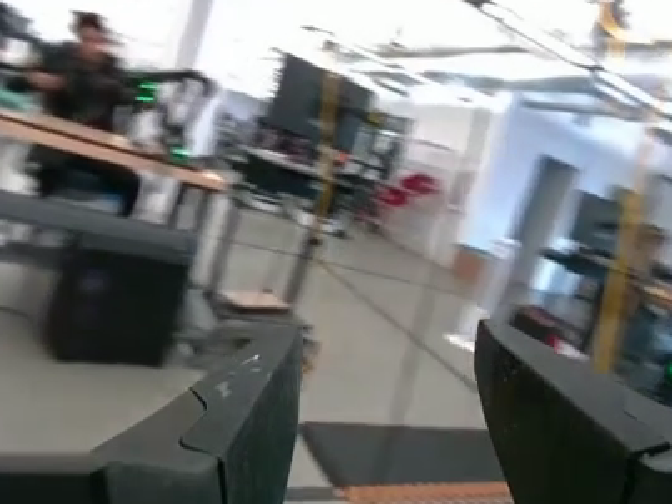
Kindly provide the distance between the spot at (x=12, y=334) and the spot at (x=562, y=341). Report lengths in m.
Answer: The distance from the spot at (x=12, y=334) to the spot at (x=562, y=341) is 3.600 m.
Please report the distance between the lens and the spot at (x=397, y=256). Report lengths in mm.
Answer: The camera sees the spot at (x=397, y=256) at a depth of 6106 mm.
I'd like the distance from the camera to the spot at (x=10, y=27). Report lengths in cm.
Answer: Seen from the camera, the spot at (x=10, y=27) lies at a depth of 248.1 cm.
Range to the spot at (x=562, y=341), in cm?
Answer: The distance between the lens and the spot at (x=562, y=341) is 408.0 cm.
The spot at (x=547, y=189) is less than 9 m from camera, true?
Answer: Yes.
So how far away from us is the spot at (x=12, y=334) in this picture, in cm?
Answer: In this image, the depth of the spot at (x=12, y=334) is roughly 218.3 cm.
